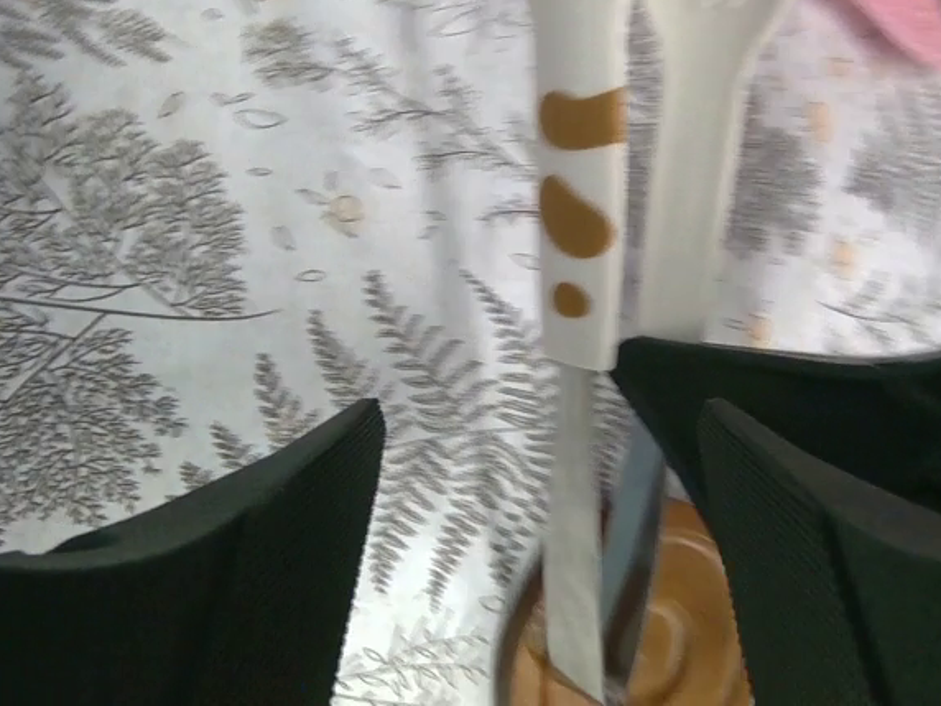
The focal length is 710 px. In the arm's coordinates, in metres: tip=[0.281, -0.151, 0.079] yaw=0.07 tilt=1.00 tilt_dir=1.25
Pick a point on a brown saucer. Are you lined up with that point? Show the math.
Brown saucer: at (688, 672)
Where the gripper would land, going straight down: (424, 384)
Gap right in the image ≈ 0.099 m
Gap up in the image ≈ -0.107 m
Image right, in the arm's axes = (cos(yaw), sin(yaw)) = (cos(0.07), sin(0.07)) = (0.998, 0.070)
Image up, in the arm's axes = (-sin(yaw), cos(yaw)) = (-0.070, 0.998)
Move = gap right * image right + gap up * image up = 0.099 * (0.998, 0.070) + (-0.107) * (-0.070, 0.998) = (0.106, -0.100) m
Target = tip + move = (0.281, -0.151) + (0.106, -0.100) = (0.387, -0.251) m
Length of the move = sqrt(0.106^2 + (-0.100)^2) = 0.146 m
Lined up (within 0.02 m)? 0.146 >= 0.02, so no
